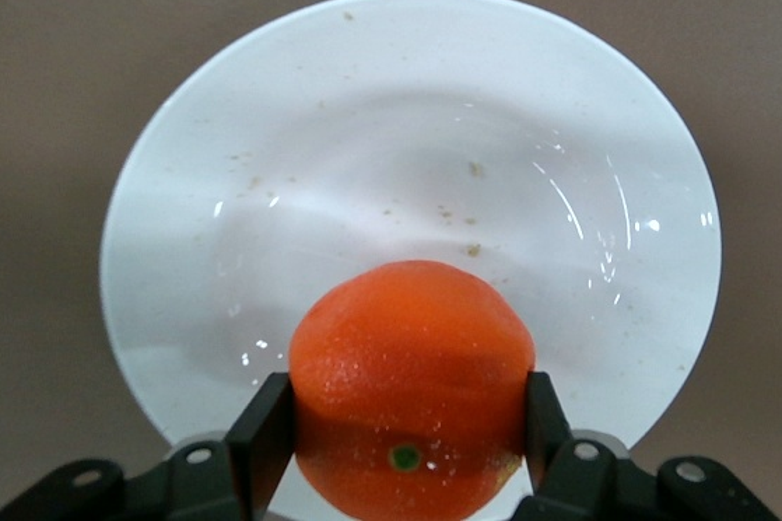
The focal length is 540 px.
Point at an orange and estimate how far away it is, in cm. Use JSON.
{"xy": [411, 387], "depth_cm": 13.5}
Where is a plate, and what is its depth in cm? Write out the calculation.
Position in the image: (258, 200)
Endpoints: (107, 215), (718, 219)
Size in the image = √((718 - 107)² + (219 - 215)²) = 611 px
Actual size ≈ 21.9 cm
Distance = focal length × actual size / size in the image = 540 × 21.9 / 611 = 19.4 cm
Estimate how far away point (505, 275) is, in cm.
22.4
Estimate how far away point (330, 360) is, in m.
0.140
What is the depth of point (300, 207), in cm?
20.8
